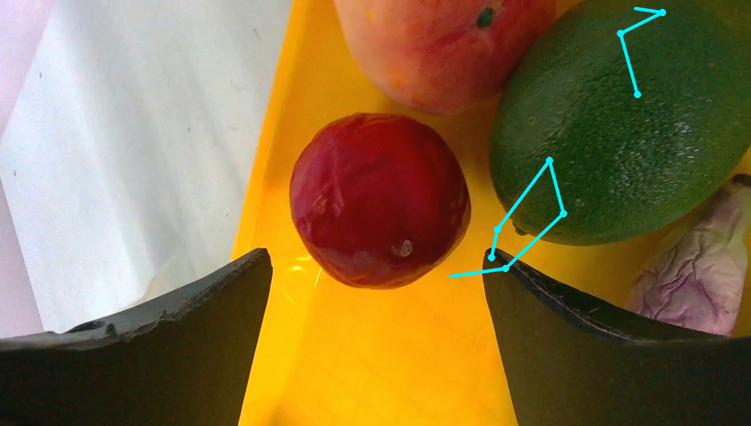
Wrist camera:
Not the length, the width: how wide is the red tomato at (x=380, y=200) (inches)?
around 2.6 inches
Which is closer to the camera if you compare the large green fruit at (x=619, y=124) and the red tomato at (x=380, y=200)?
the large green fruit
